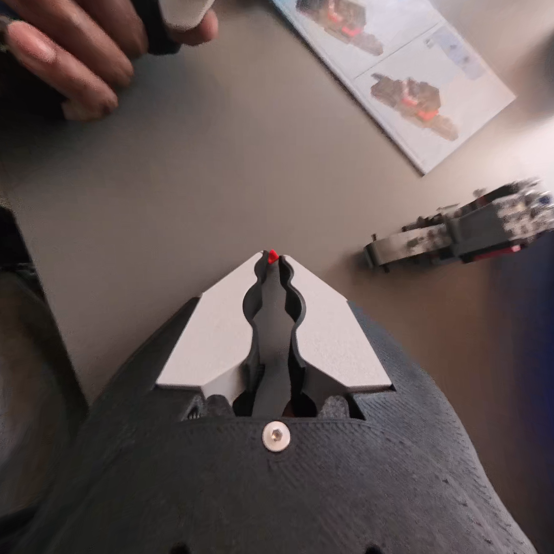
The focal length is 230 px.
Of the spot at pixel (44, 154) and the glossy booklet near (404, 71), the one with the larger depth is the glossy booklet near (404, 71).
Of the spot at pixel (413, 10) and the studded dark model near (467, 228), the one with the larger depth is the spot at pixel (413, 10).
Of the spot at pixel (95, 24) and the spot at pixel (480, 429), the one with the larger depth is the spot at pixel (480, 429).
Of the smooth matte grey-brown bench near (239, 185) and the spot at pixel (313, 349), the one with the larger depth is the smooth matte grey-brown bench near (239, 185).
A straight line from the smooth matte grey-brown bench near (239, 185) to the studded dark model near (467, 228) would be 0.153 metres long.
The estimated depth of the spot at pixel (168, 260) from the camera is 0.150 metres.
